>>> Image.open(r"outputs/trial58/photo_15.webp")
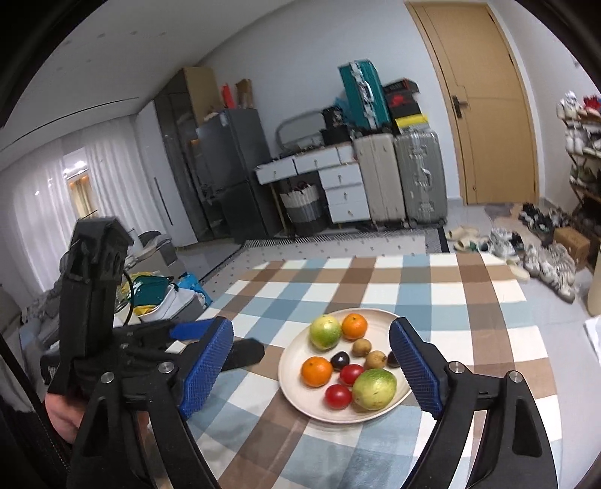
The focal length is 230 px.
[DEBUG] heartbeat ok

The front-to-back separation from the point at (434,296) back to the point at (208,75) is 1.7 m.
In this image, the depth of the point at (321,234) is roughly 2.3 m.
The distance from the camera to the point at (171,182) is 2.8 m.
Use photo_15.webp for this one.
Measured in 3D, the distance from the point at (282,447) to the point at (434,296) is 0.4 m.
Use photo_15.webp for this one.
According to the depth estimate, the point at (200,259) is 2.7 m from the camera.
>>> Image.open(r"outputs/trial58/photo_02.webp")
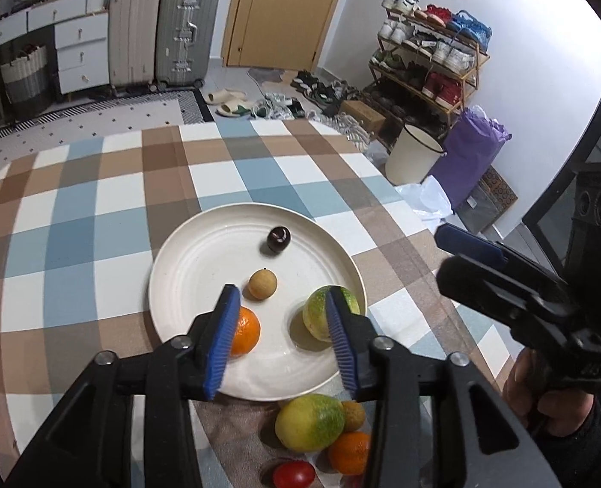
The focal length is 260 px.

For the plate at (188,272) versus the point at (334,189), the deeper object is the point at (334,189).
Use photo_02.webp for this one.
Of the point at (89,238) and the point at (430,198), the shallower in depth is the point at (89,238).
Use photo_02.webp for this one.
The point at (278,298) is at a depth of 0.3 m.
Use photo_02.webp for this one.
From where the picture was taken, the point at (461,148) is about 1.3 m away.
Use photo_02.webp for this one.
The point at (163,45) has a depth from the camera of 1.2 m.
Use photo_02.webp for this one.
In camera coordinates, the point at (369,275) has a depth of 0.4 m.
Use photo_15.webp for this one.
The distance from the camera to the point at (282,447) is 0.2 m.
